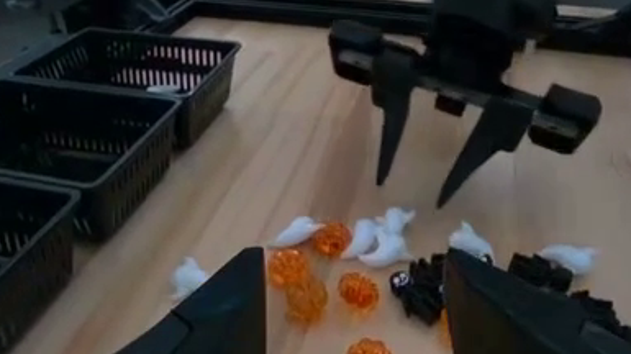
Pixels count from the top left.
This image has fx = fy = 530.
> gripper pushed 5 in where it points... still short of the black basket @ (76, 140)? Return a boolean.
true
> how far left-right is the dark bin @ (127, 61) relative to the hand
Use inches. Leave out the unit. Positive means left.
7.9
> Gripper pointing at the white ghost @ (302, 226) with under 2 in of offset from its axis? Return a boolean.
false
> To get my fingers lined up with the black basket @ (76, 140), which way and how far do I move sideways, in inches? Leave out the unit. Positive means left.
8.3
